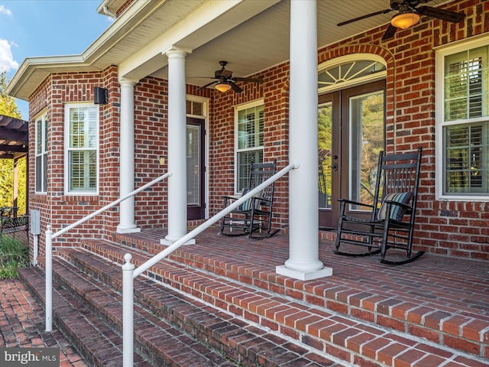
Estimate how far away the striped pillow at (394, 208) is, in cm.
327.5
